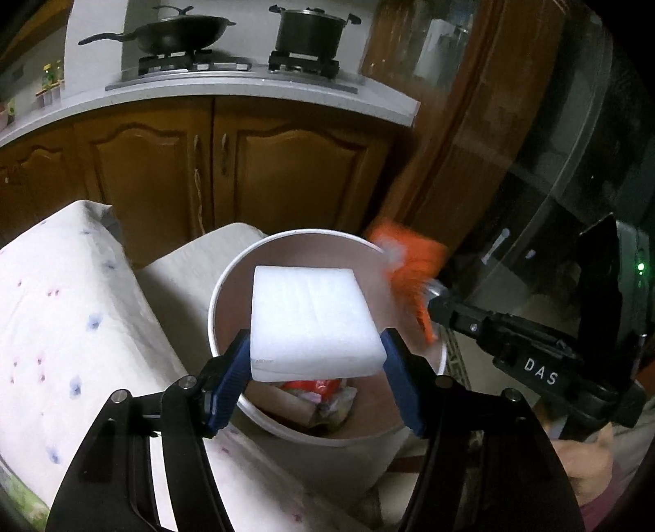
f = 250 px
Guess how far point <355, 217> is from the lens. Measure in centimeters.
76.2

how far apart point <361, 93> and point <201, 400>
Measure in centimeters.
74.3

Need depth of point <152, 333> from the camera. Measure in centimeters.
18.8

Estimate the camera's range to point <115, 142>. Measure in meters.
0.452

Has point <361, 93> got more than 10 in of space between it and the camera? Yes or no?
yes

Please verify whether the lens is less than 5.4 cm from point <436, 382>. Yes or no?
no

